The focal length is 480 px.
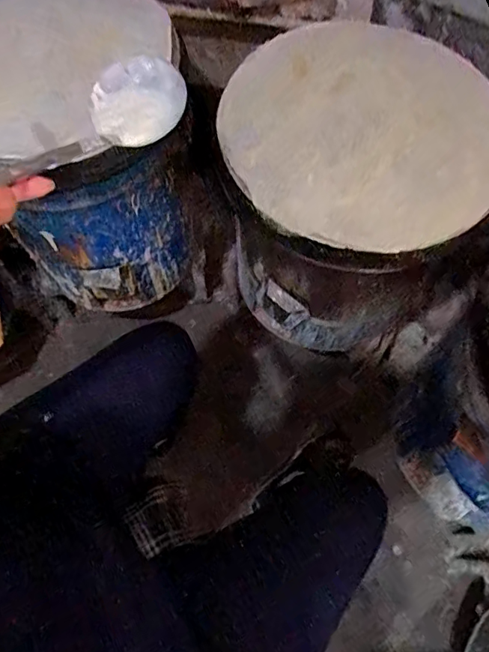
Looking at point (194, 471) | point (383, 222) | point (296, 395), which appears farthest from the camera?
point (296, 395)

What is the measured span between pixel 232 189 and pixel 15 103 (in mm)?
327

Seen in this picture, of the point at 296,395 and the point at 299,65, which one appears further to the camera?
the point at 296,395

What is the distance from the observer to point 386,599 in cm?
107.0

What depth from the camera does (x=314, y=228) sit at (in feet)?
1.950

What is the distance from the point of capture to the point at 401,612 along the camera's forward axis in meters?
1.044

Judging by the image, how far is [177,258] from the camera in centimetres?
104.7

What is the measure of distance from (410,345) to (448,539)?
0.481 metres

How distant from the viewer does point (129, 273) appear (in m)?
0.955

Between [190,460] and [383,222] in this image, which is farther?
[190,460]

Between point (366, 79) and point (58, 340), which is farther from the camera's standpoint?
point (58, 340)

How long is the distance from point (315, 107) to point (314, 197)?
6.14 inches

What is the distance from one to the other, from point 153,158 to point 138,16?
1.106 ft

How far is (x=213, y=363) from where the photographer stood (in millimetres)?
1256

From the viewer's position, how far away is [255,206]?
24.11 inches

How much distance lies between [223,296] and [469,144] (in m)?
0.795

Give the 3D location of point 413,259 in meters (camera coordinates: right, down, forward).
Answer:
(0.215, -0.084, 0.609)

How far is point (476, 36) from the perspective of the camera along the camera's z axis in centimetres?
112.7

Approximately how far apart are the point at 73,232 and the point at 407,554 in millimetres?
957

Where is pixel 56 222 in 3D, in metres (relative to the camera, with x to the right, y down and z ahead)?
(-0.304, -0.167, 0.780)

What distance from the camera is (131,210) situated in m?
0.817

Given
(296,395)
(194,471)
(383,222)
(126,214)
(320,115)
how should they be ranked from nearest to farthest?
(383,222)
(320,115)
(126,214)
(194,471)
(296,395)

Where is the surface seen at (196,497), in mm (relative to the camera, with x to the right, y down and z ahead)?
(-104, 372, 1068)
